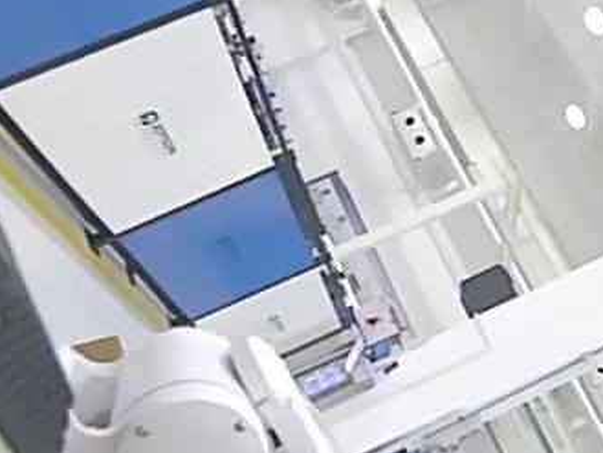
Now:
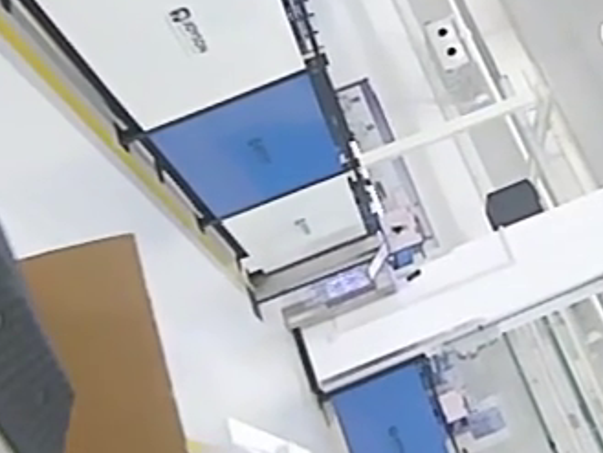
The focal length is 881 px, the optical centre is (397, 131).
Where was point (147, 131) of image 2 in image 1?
[117, 234]
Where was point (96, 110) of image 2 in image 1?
[66, 216]
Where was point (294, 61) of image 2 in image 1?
[262, 157]
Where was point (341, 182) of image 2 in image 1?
[314, 276]
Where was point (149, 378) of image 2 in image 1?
out of view
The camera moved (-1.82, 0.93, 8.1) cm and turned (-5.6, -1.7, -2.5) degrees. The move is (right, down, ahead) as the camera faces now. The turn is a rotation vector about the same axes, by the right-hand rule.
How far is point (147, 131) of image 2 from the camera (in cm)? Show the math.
Same point in image 1: (117, 234)
Lens distortion: small
Without the rotation = (117, 234) rotated by (5.6, 1.7, 2.5) degrees = (145, 135)
Shift in y = 135 - 131 = 4 px, too small to triangulate
Estimated depth ≈ 447.3 cm
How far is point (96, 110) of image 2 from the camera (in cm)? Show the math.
Same point in image 1: (66, 216)
Lens distortion: small
Without the rotation = (66, 216) rotated by (5.6, 1.7, 2.5) degrees = (95, 115)
Shift in y = 115 - 110 = 5 px, too small to triangulate
Estimated depth ≈ 415.0 cm
